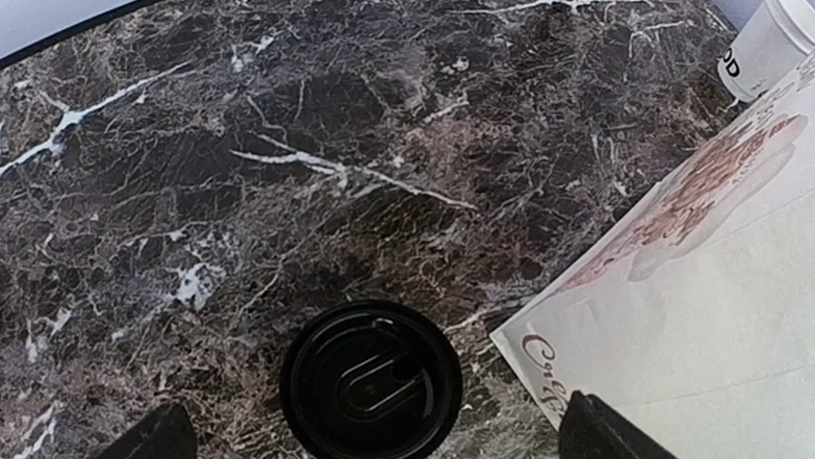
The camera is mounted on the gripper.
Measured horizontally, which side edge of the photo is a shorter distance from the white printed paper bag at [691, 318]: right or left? Right
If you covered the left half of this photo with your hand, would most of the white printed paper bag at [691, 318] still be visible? Yes
